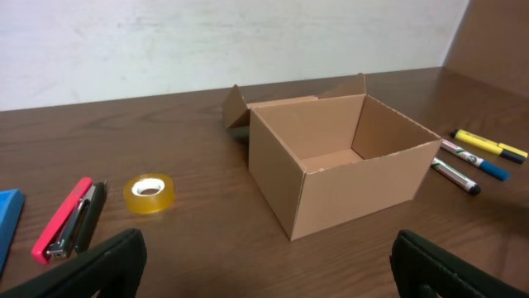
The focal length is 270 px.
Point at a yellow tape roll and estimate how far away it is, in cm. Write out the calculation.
Location: (144, 204)
Opposite edges: (123, 193), (173, 193)
Size in the image = 173 - 123 = 50 px
Real size: about 5.7 cm
Distance from the camera = focal length * real size / size in the image = 270 * 5.7 / 50 = 30.8 cm
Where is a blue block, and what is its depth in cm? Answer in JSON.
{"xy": [11, 197], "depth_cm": 29.0}
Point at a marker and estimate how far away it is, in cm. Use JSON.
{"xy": [449, 146], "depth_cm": 47.0}
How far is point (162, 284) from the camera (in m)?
0.246
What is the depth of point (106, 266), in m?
0.074
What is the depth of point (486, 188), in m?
0.401
